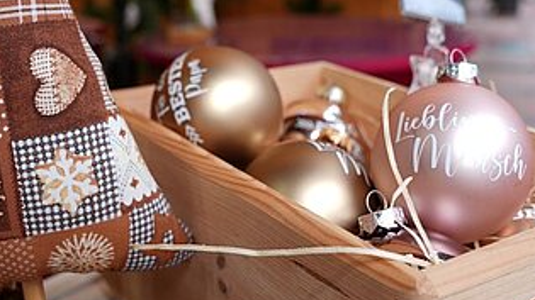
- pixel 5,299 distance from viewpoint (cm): 65.3
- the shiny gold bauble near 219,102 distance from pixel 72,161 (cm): 15.8
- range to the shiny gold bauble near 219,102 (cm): 64.2
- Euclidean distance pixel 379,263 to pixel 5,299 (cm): 30.0
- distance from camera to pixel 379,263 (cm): 46.2
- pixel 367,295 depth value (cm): 46.2
